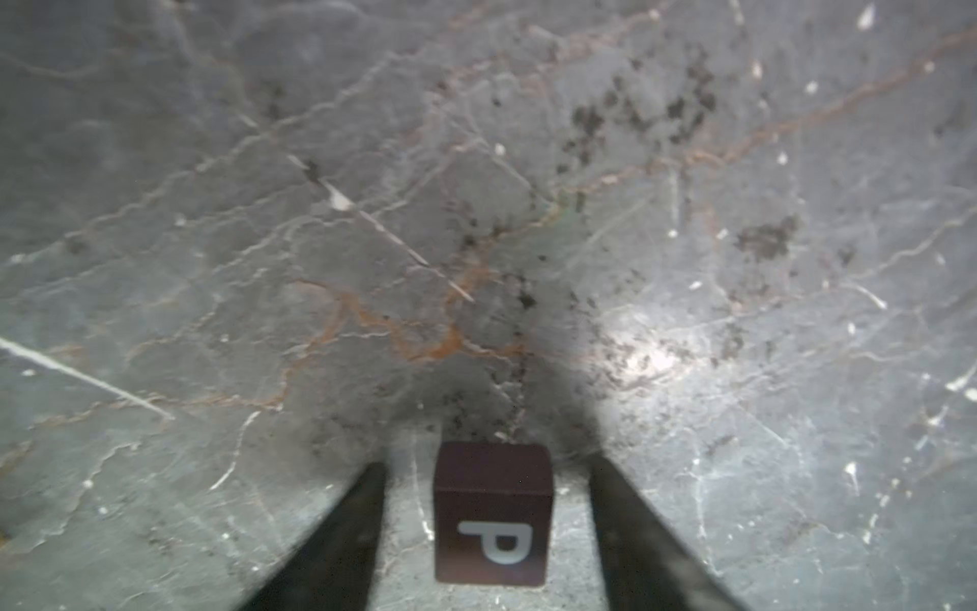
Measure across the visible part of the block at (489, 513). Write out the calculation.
Real size ≈ 2.8 cm
Edges: (434, 511), (551, 516)
Apparent size = √((551 − 434)² + (516 − 511)²) = 117 px
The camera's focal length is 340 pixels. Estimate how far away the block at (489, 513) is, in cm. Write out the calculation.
Distance = focal length × real size ÷ apparent size = 340 × 2.8 ÷ 117 = 8.1 cm
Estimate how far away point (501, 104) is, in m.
0.069
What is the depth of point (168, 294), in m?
0.082
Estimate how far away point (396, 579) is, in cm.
11.0
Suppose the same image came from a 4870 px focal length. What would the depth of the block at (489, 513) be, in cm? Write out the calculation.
Distance = focal length × real size ÷ apparent size = 4870 × 2.8 ÷ 117 = 116.5 cm
